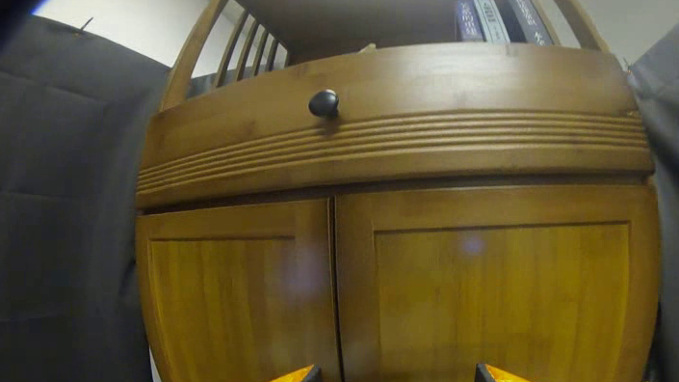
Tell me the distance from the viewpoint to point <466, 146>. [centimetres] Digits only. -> 22.4
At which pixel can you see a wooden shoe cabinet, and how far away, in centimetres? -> <396, 271>, 22.5 cm
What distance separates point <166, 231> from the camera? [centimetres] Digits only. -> 32.3
